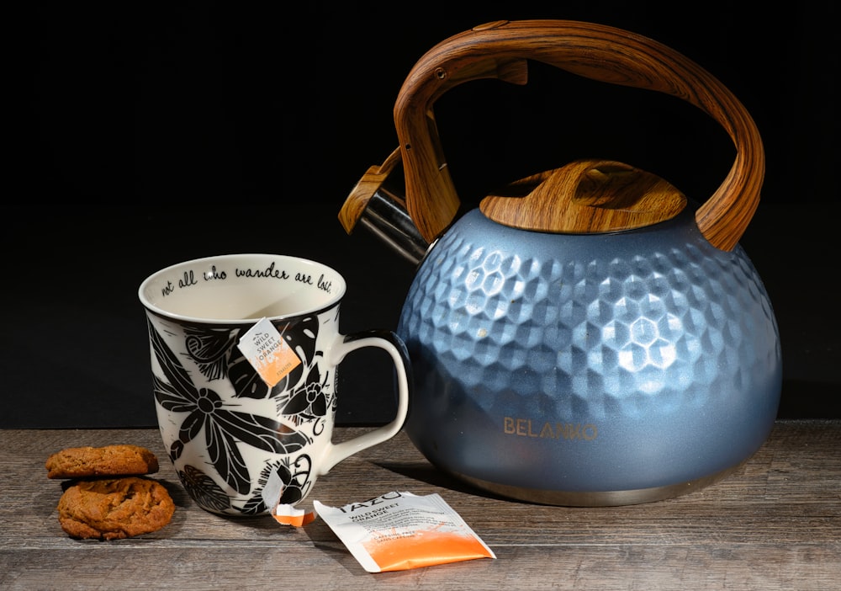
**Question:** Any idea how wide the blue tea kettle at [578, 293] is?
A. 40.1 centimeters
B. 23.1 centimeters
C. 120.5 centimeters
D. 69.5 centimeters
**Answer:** B

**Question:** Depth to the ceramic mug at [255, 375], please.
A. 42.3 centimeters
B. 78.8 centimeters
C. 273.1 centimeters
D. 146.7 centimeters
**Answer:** B

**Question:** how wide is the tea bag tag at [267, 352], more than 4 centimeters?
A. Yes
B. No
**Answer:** B

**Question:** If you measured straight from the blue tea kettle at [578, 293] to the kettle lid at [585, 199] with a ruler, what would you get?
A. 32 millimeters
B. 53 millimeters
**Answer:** B

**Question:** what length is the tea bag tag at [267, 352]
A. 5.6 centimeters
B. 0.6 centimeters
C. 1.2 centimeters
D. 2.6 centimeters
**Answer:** D

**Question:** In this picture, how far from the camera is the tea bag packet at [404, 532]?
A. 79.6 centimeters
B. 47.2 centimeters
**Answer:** A

